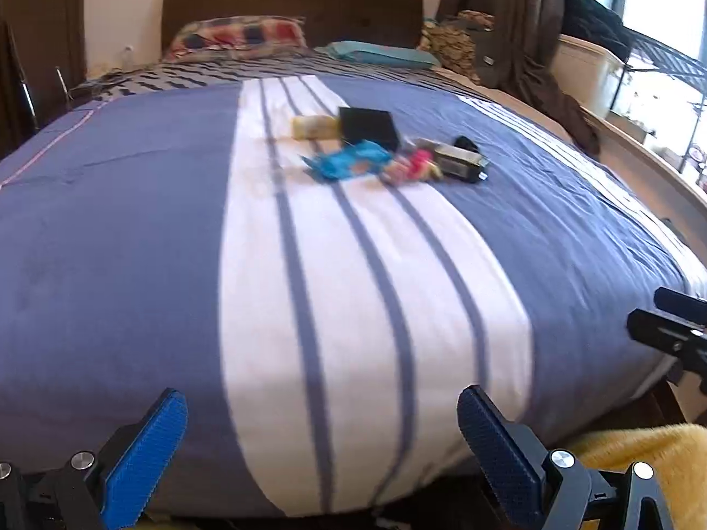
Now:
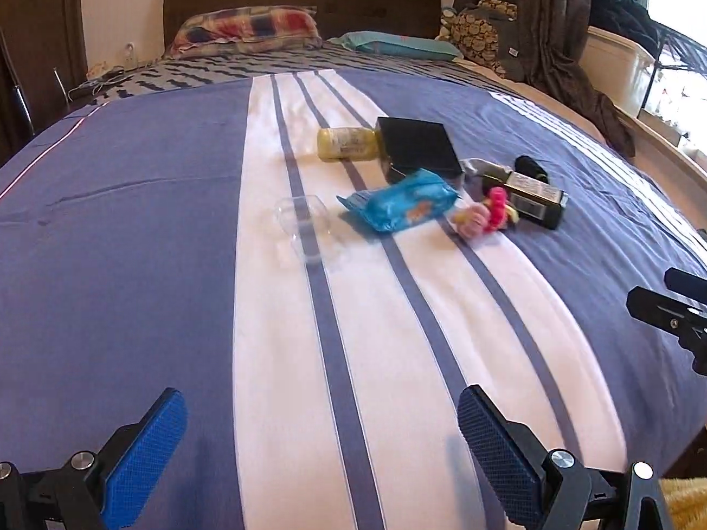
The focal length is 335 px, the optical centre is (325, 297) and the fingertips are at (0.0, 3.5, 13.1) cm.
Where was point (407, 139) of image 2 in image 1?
[359, 122]
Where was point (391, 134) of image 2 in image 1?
[347, 119]
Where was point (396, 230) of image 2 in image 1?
[341, 177]
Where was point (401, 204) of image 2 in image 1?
[345, 160]
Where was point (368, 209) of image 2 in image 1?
[322, 164]
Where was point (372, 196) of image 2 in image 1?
[325, 157]
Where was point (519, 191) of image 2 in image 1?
[444, 155]
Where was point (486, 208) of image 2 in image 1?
[409, 162]
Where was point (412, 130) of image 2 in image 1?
[364, 116]
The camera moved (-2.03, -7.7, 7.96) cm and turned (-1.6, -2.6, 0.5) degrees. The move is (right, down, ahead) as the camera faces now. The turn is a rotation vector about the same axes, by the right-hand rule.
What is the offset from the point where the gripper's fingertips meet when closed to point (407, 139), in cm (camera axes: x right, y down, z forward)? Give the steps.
In image 1: (359, 122)
Lens distortion: too large to triangulate
Depth ≈ 27.8 cm
Right of the camera ≈ 7.6 cm
Down from the camera ≈ -14.6 cm
From the fingertips = (right, down, depth) - fingertips = (7.6, -14.6, 27.8) - (0.0, 3.5, 13.1) = (7.6, -18.1, 14.7) cm
Would closing now pinch that exact spot? no
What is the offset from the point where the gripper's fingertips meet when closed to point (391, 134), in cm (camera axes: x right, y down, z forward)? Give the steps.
In image 1: (347, 119)
Lens distortion: too large to triangulate
Depth ≈ 27.9 cm
Right of the camera ≈ 6.1 cm
Down from the camera ≈ -15.0 cm
From the fingertips = (right, down, depth) - fingertips = (6.1, -15.0, 27.9) - (0.0, 3.5, 13.1) = (6.1, -18.5, 14.8) cm
Would closing now pinch that exact spot? no
